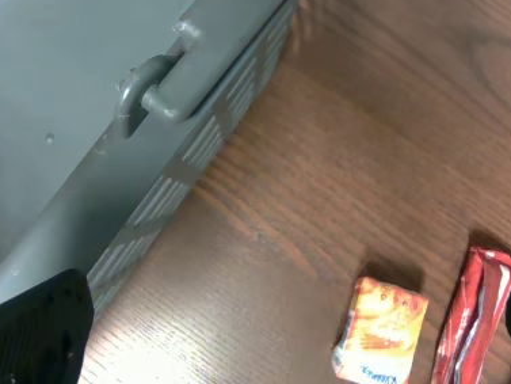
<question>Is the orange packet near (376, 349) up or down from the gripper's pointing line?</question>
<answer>down</answer>
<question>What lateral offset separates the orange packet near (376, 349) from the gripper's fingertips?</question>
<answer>59 mm right</answer>
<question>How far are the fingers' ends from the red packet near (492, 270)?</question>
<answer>about 305 mm</answer>
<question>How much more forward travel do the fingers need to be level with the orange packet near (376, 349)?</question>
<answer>about 151 mm</answer>
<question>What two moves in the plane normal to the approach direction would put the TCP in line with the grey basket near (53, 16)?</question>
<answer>188 mm left; 9 mm up</answer>
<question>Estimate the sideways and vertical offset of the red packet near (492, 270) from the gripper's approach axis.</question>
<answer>156 mm right; 173 mm down</answer>
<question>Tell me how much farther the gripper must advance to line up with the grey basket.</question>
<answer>about 275 mm</answer>
